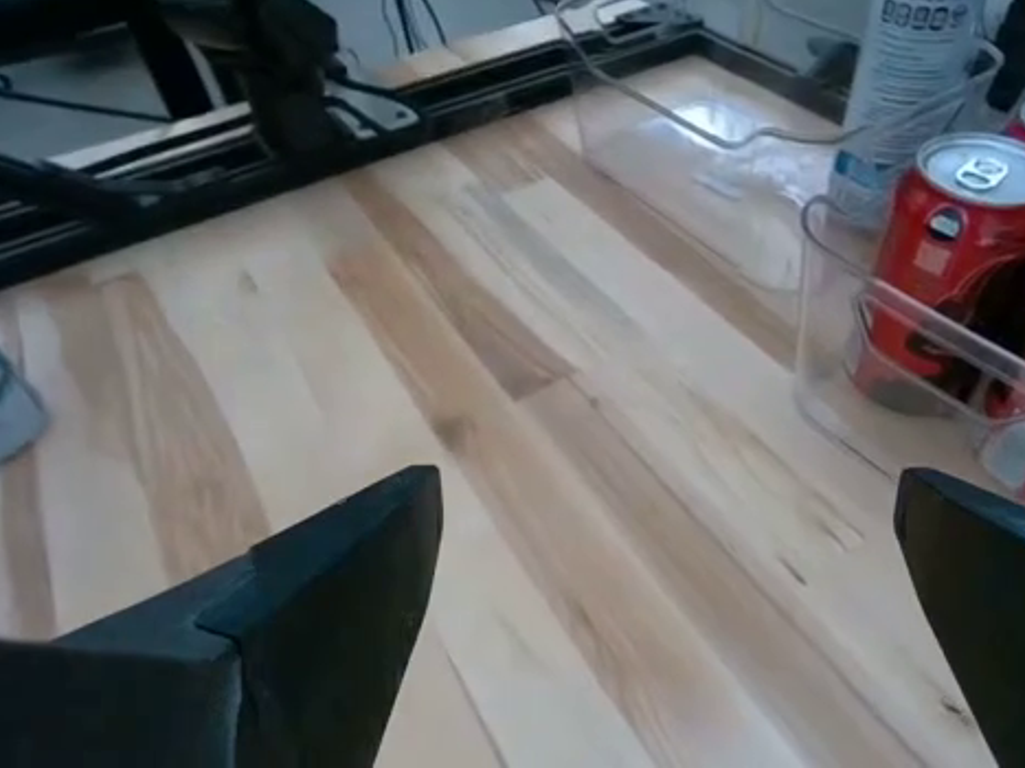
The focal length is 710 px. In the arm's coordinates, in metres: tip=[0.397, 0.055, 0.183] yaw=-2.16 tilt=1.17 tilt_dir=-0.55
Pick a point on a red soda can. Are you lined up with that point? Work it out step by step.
Red soda can: at (975, 207)
Going straight down, the gripper lands: below the image
Offset right in the image ≈ 0.123 m
Offset up in the image ≈ 0.175 m
Image right, in the arm's axes = (cos(yaw), sin(yaw)) = (cos(-2.16), sin(-2.16)) = (-0.556, -0.831)
Image up, in the arm's axes = (-sin(yaw), cos(yaw)) = (0.831, -0.556)
Move = offset right * image right + offset up * image up = 0.123 * (-0.556, -0.831) + 0.175 * (0.831, -0.556) = (0.077, -0.200) m
Target = tip + move = (0.397, 0.055) + (0.077, -0.200) = (0.474, -0.145) m
Length of the move = sqrt(0.077^2 + (-0.200)^2) = 0.214 m
Lined up (within 0.02 m)? 0.214 >= 0.02, so no
